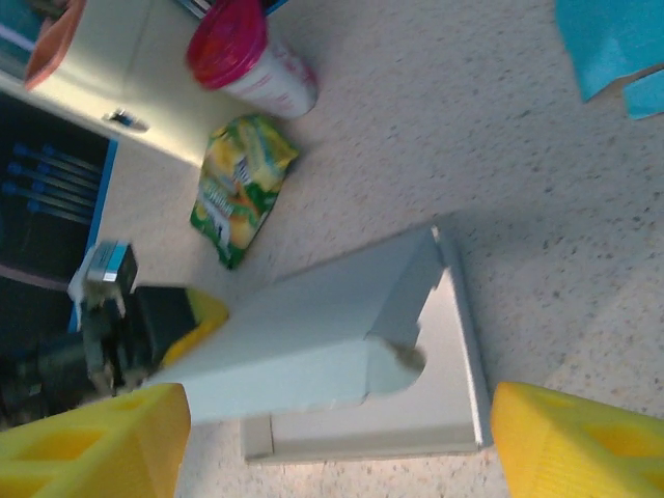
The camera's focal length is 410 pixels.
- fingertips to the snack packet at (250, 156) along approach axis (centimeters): 32.4
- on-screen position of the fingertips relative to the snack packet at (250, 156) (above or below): below
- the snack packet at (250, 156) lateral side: left
